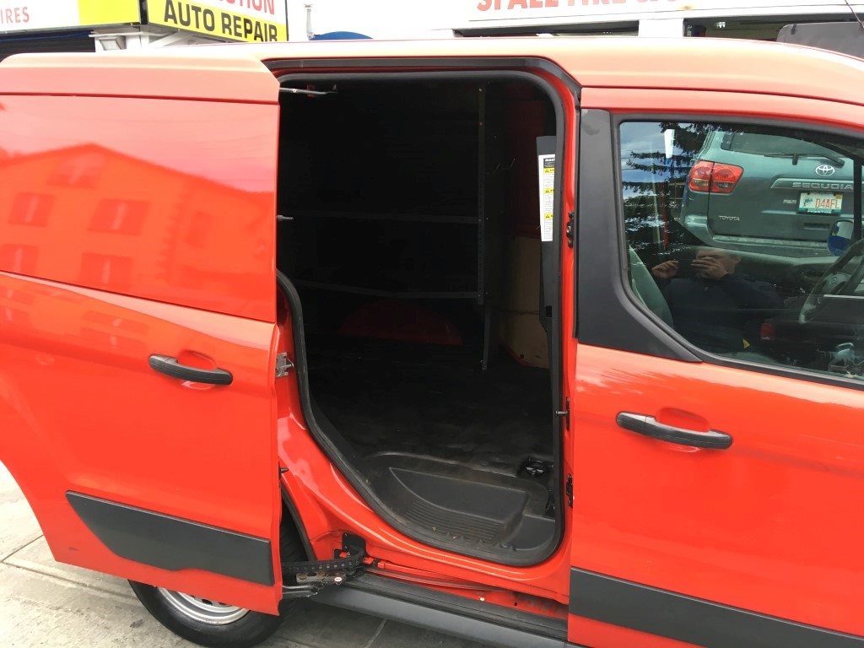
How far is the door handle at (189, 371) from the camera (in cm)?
177.4
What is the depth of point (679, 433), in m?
1.549
